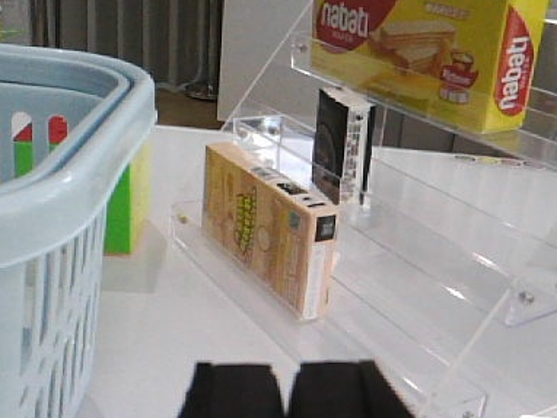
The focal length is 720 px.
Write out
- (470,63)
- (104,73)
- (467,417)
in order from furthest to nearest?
(470,63) > (467,417) > (104,73)

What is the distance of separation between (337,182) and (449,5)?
0.14m

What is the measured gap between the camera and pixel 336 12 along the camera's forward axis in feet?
1.83

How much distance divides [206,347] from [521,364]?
0.21 meters

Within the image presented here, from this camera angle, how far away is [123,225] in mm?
570

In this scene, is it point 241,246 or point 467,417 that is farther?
point 241,246

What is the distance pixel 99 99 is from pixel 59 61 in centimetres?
3.0

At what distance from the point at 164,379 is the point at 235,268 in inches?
5.69

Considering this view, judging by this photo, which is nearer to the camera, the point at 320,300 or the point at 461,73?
the point at 461,73

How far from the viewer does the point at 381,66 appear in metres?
0.53

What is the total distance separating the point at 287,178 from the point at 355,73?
101mm

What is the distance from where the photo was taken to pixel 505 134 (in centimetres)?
46.6

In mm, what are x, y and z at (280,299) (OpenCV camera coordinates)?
(2, 65, 514)

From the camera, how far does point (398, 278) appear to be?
0.58m

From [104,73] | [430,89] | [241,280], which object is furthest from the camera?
[241,280]

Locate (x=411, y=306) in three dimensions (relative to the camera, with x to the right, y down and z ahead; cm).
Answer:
(10.1, 7.4, 54.1)

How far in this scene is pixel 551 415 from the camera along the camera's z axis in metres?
0.44

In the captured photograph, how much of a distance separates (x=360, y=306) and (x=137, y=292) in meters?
0.17

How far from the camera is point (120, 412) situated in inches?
15.87

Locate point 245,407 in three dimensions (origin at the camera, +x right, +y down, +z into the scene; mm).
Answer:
(-5, 28, 99)

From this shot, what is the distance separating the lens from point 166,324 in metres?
0.49

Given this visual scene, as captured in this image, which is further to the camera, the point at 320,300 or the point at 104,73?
the point at 320,300

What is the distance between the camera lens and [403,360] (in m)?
0.47
